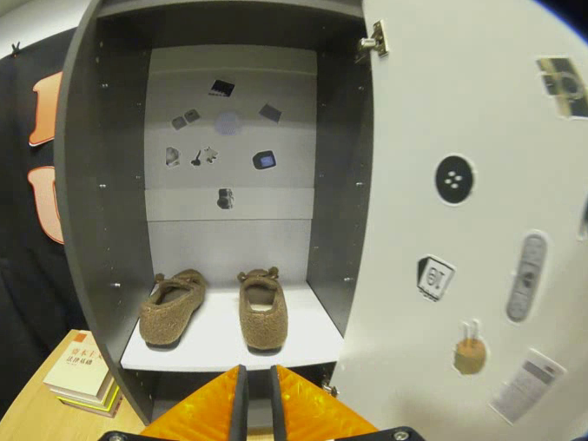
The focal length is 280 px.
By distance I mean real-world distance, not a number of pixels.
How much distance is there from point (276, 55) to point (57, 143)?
1.613 ft

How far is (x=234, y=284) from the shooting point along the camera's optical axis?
61.2 cm

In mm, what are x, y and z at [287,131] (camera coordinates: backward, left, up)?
(-571, 10, 214)

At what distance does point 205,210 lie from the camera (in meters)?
0.567

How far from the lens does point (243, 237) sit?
0.597 m

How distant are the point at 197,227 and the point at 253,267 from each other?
158 mm

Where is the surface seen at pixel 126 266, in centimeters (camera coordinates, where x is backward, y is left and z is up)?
(-40.3, 27.4, -8.1)

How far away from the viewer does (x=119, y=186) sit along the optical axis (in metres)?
0.386

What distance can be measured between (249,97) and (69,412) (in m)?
0.935

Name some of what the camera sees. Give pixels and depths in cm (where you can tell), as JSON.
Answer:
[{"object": "shoes", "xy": [186, 307], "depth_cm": 39.4}, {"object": "open door", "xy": [475, 213]}]

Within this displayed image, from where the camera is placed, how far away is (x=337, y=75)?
429 millimetres

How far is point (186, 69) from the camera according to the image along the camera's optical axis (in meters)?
0.494

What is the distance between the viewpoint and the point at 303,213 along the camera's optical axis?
2.017ft

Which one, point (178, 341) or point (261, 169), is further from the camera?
point (261, 169)

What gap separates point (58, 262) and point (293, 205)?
0.945 meters

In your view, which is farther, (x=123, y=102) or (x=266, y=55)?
(x=266, y=55)

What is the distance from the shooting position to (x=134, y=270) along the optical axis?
435mm
